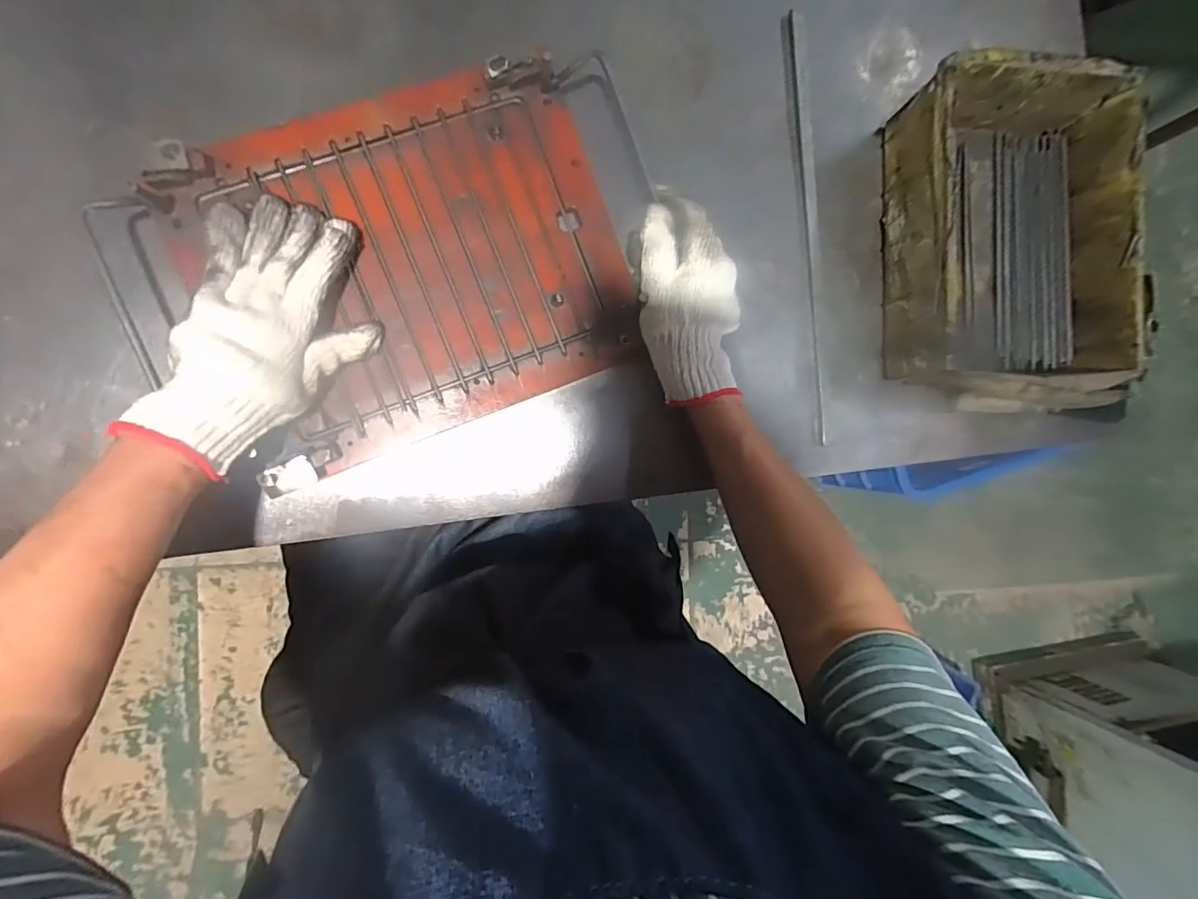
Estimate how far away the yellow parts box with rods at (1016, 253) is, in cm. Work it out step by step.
Endpoints: (1016, 50), (1016, 413)
Actual span ~ 29.9 cm
Span in the image = 413 - 50 = 363 px
Focal length ~ 530 px
Depth = focal length * actual span / span in the image = 530 * 29.9 / 363 = 43.7 cm
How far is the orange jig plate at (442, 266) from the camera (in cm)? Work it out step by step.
Endpoints: (181, 281), (624, 112)
Actual span ~ 35.2 cm
Span in the image = sqrt((624 - 181)**2 + (281 - 112)**2) = 474 px
Depth = focal length * actual span / span in the image = 530 * 35.2 / 474 = 39.4 cm
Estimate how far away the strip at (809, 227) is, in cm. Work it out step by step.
Endpoints: (787, 13), (826, 444)
Actual span ~ 36.5 cm
Span in the image = sqrt((826 - 787)**2 + (444 - 13)**2) = 433 px
Depth = focal length * actual span / span in the image = 530 * 36.5 / 433 = 44.7 cm
